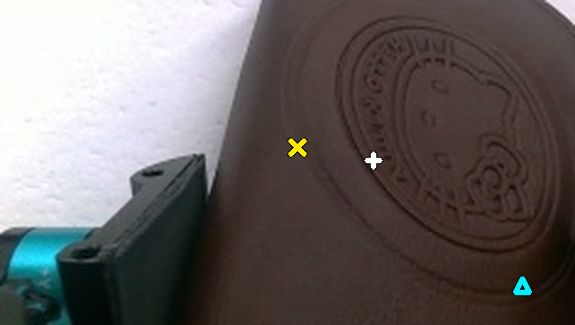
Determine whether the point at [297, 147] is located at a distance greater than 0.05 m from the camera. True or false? true
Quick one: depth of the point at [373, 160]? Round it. Approximately 0.09 m.
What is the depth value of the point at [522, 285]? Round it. Its depth is about 0.09 m.
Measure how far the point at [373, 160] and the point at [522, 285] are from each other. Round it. Around 0.03 m, point to point.
